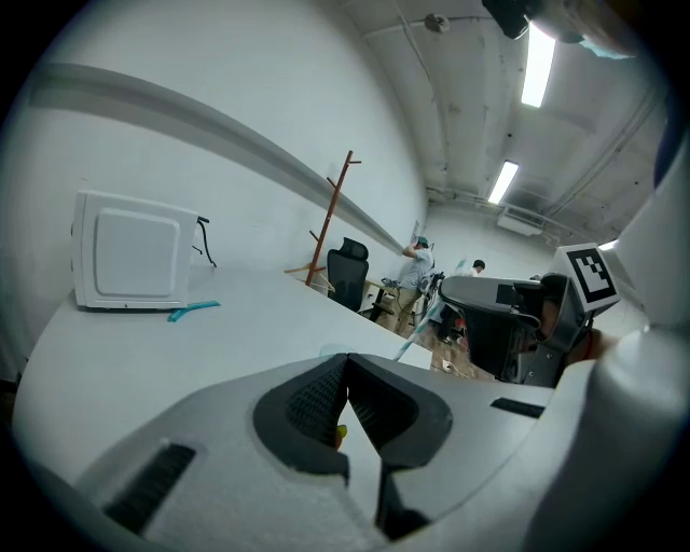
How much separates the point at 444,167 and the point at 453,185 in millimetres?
1105

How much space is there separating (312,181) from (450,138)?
250.6 cm

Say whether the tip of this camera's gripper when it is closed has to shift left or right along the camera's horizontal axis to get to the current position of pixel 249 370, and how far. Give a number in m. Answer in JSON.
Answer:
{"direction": "left", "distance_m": 0.190}

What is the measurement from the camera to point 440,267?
3.819 metres

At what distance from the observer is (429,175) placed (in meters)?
2.799

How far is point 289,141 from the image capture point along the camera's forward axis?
772mm

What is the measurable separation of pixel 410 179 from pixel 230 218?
2.671 meters

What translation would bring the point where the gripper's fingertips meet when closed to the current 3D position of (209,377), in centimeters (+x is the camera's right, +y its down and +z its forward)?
(-23.8, 12.3, 9.4)

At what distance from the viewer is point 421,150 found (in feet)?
7.319

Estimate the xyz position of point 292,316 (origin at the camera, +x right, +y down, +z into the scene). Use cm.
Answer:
(-17.9, 14.4, 54.3)

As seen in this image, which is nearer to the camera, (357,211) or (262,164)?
(262,164)

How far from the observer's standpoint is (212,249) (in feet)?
2.566

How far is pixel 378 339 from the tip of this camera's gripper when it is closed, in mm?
522

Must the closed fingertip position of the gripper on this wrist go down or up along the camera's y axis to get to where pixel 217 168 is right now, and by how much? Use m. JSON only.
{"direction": "up", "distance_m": 0.618}

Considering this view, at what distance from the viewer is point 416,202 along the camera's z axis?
2.966m

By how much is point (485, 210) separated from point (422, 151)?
98.36 inches

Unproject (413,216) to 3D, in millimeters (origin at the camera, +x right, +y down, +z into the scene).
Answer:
(1394, -1189, 3037)

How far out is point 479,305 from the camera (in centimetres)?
12.9

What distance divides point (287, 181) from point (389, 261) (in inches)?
99.37

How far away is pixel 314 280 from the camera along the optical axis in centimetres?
135.1

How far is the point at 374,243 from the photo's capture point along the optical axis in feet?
7.758

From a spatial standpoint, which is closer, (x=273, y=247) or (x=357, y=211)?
(x=273, y=247)

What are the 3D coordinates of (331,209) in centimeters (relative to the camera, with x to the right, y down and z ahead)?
(-8.6, -44.4, 105.9)

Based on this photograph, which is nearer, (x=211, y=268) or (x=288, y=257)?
(x=211, y=268)

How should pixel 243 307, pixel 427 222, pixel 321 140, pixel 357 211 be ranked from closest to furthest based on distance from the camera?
pixel 243 307
pixel 321 140
pixel 357 211
pixel 427 222

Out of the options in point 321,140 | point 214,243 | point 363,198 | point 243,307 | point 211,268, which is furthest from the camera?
point 363,198

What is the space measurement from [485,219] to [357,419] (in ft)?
16.146
